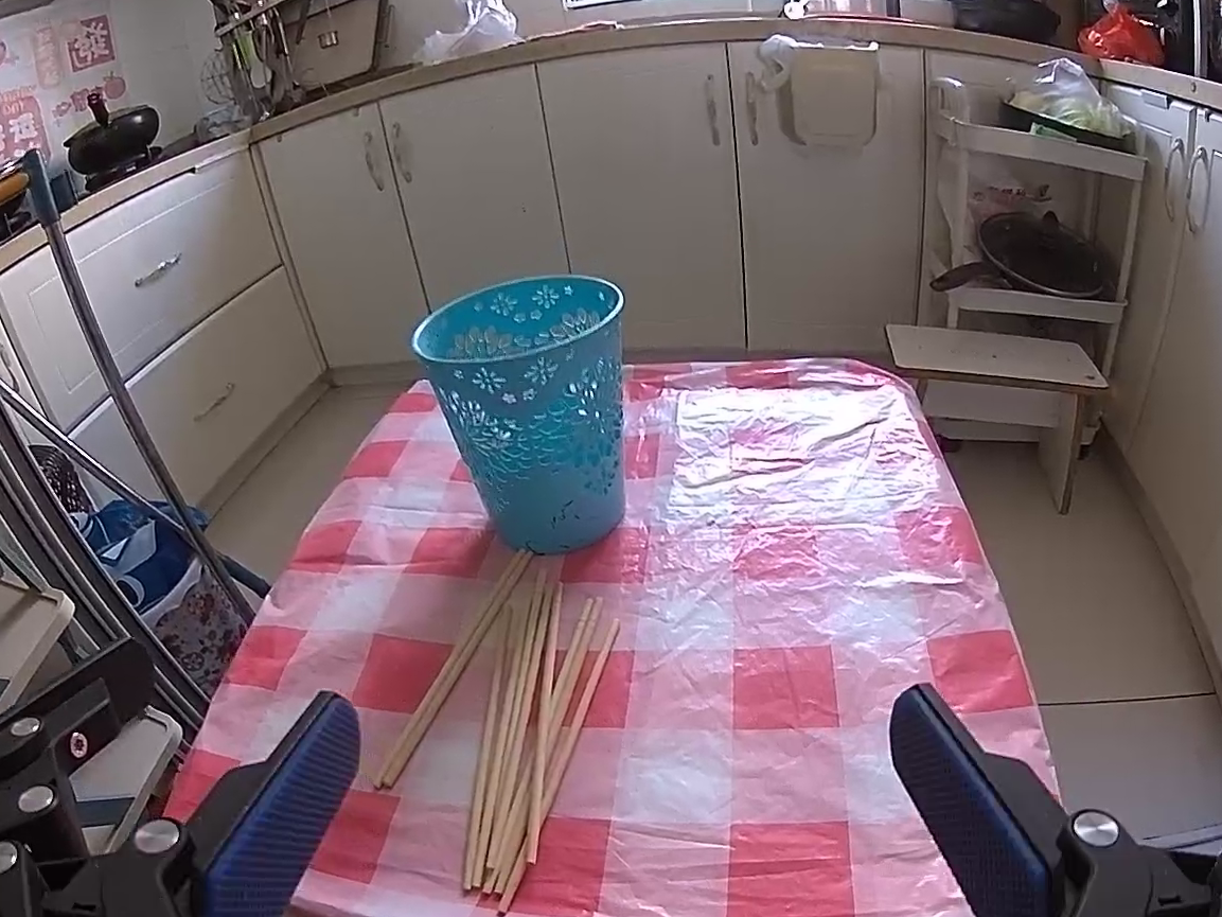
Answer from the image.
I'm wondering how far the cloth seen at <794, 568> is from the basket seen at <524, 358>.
Approx. 21.3 cm.

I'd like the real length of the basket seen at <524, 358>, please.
Approx. 19.1 cm.

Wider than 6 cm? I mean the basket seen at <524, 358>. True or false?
True.

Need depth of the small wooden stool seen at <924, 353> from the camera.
Approx. 94.5 cm.

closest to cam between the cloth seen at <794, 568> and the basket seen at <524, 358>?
The basket.

